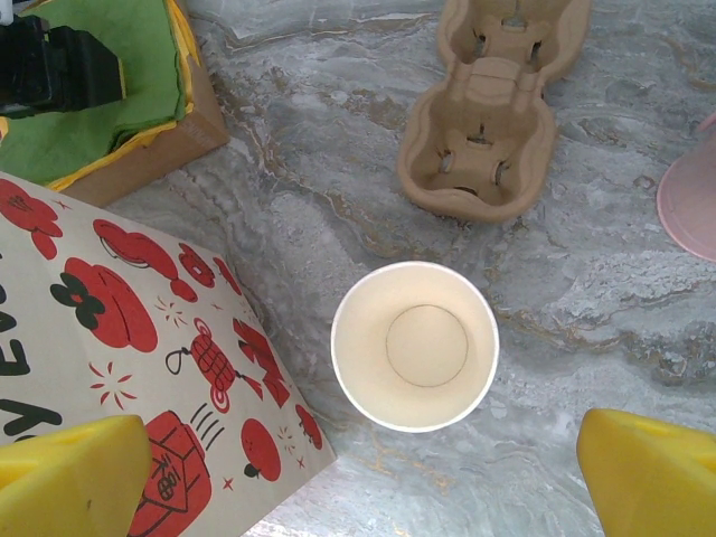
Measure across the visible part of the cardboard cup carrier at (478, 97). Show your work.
Actual size ≈ 9.2 cm
Edges: (434, 85), (554, 118)
Size in the image = sqrt((554 - 434)^2 + (118 - 85)^2) = 124 px
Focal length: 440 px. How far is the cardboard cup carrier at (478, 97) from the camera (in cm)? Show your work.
Depth = focal length * actual size / size in the image = 440 * 9.2 / 124 = 32.6 cm
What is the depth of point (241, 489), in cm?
21.9
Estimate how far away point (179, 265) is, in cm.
30.6
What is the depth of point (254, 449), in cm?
24.8
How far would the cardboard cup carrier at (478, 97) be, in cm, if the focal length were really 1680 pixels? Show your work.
Depth = focal length * actual size / size in the image = 1680 * 9.2 / 124 = 124.6 cm
